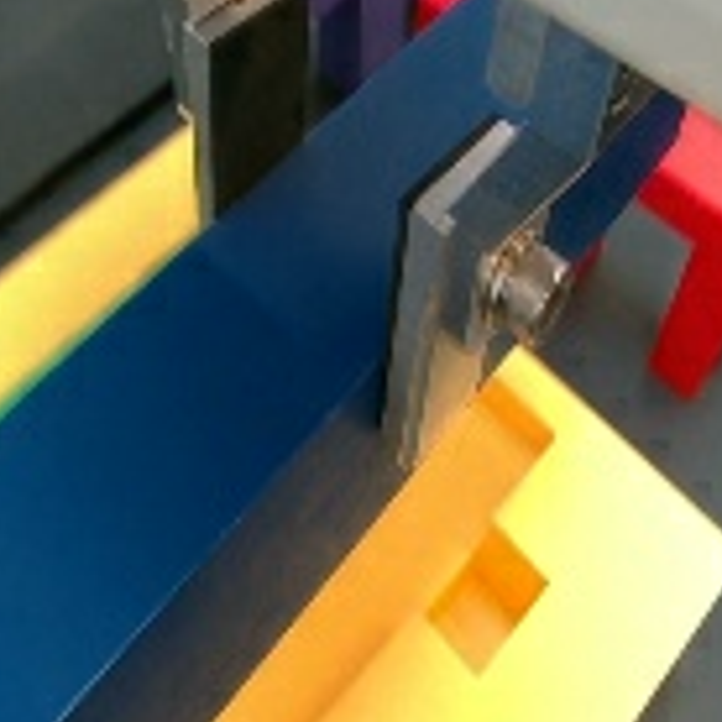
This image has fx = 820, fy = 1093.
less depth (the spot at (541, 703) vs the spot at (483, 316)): spot at (483, 316)
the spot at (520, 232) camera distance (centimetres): 11
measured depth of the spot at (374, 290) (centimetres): 14
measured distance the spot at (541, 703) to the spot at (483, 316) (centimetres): 14
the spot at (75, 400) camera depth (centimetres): 12
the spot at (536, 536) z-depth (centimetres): 25
